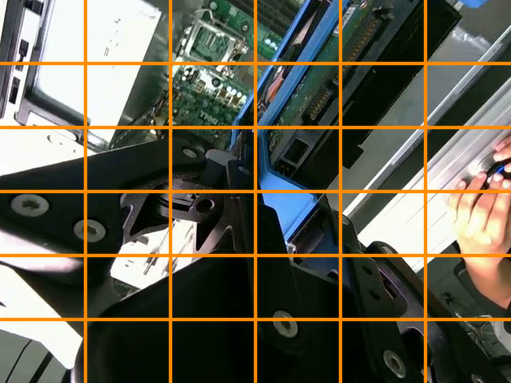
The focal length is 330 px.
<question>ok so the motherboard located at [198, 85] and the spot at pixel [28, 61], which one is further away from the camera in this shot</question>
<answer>the motherboard located at [198, 85]</answer>
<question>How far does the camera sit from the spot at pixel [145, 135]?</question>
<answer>42.1 centimetres</answer>
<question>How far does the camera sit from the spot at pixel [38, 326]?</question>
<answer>6.8 centimetres</answer>
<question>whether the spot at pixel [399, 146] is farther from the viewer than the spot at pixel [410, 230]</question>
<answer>no</answer>
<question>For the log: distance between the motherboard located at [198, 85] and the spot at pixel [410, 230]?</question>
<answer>40.8 centimetres</answer>
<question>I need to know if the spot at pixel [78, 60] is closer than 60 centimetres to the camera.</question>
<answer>yes</answer>
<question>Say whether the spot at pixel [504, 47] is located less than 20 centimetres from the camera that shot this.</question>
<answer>no</answer>
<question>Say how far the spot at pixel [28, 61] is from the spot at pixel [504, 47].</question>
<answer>37.9 centimetres</answer>
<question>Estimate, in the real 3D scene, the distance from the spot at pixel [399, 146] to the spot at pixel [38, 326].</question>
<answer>29.5 centimetres</answer>
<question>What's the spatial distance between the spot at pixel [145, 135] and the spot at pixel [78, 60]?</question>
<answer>15.4 centimetres</answer>
